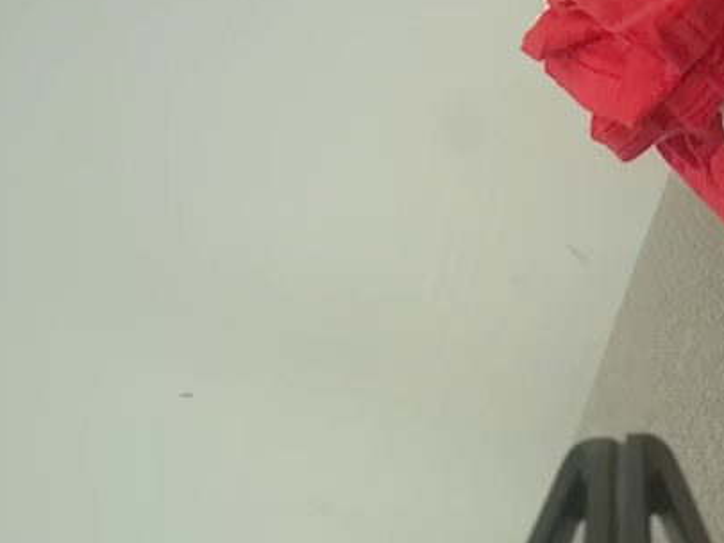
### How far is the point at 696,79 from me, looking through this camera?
23.7 cm

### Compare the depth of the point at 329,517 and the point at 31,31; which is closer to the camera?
The point at 31,31

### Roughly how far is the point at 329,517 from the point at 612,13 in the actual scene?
53.5 cm

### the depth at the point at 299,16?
55.1 cm

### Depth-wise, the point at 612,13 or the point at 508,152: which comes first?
The point at 612,13

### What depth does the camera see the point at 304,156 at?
58.6 cm

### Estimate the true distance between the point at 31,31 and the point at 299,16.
14.6 cm

